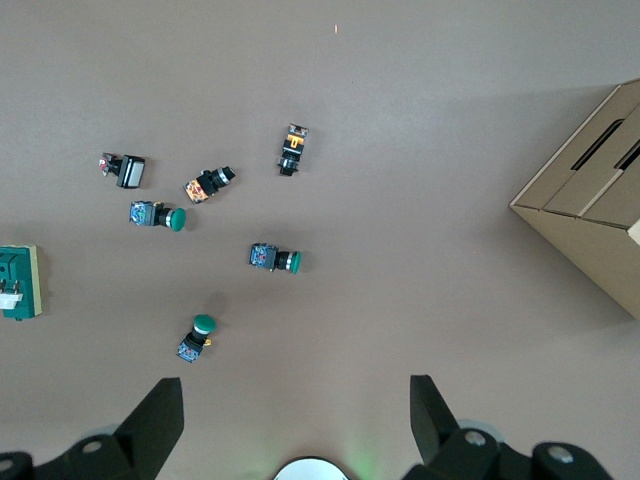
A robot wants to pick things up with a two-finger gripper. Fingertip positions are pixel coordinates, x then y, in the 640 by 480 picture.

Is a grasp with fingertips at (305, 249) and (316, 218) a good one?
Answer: No

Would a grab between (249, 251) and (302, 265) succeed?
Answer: Yes

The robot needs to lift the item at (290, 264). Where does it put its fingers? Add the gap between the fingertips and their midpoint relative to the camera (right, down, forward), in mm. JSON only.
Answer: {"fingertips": [[273, 272], [279, 239]], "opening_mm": 56, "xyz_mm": [-75, 24, 636]}

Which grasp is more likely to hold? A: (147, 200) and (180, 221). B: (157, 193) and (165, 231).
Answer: B

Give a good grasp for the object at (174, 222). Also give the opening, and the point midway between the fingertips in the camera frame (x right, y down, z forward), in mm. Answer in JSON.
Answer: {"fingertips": [[159, 230], [163, 197]], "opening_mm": 54, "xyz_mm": [-260, -45, 624]}

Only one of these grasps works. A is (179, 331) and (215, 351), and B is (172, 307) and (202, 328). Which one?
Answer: A

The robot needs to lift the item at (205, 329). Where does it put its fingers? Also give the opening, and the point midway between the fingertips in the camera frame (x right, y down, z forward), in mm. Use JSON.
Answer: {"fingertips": [[181, 321], [219, 352]], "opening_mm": 85, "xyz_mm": [-209, 164, 664]}

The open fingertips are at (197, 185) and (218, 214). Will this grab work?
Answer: No

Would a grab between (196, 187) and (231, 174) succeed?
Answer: No

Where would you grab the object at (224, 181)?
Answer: [[201, 167], [222, 196]]

